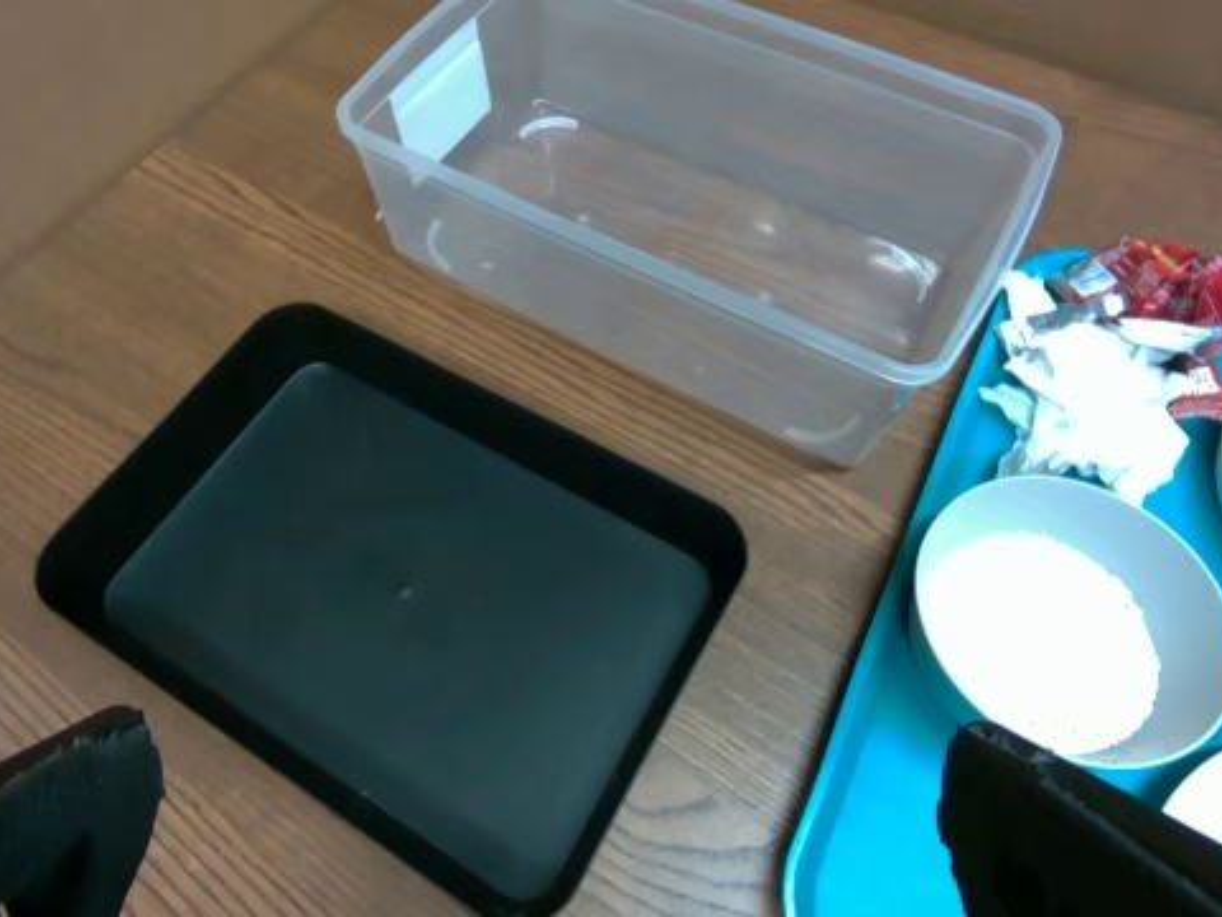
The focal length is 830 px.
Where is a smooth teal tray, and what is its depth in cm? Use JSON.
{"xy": [869, 867], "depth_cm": 32.5}
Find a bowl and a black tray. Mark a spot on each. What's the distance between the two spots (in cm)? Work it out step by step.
Bowl: at (1055, 508), depth ≈ 36.0 cm
Black tray: at (416, 587), depth ≈ 39.0 cm
Difference in the image plane ≈ 28.8 cm
Depth difference = 39.0 − 36.0 = 3.0 cm
Straight-line distance = √(difference in the image plane² + depth difference²) = √(28.8² + 3.0²) = 29.0 cm
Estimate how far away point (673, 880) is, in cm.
32.8
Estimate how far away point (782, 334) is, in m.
0.340
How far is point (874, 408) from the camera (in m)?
0.360
